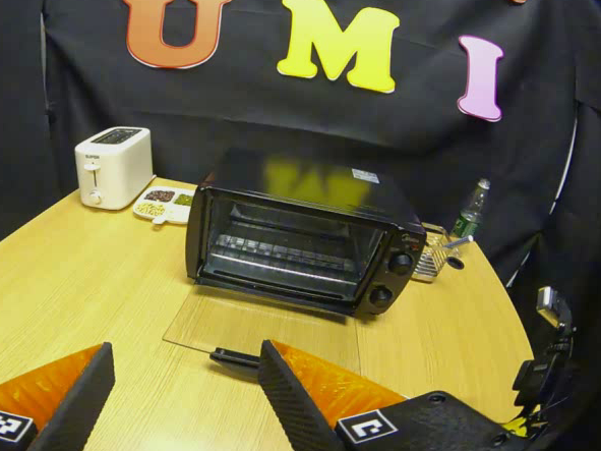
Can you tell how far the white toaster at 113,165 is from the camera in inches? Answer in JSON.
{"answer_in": 21.6}
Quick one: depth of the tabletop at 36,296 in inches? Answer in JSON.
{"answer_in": 14.1}
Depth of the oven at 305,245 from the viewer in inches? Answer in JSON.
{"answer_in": 21.5}
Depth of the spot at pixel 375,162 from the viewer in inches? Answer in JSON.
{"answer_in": 35.0}
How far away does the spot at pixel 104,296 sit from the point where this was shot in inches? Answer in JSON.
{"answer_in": 16.1}
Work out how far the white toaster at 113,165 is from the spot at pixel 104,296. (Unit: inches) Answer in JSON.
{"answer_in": 12.1}
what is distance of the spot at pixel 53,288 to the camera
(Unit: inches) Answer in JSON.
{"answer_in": 15.1}
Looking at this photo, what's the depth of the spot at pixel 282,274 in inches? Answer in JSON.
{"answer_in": 19.2}
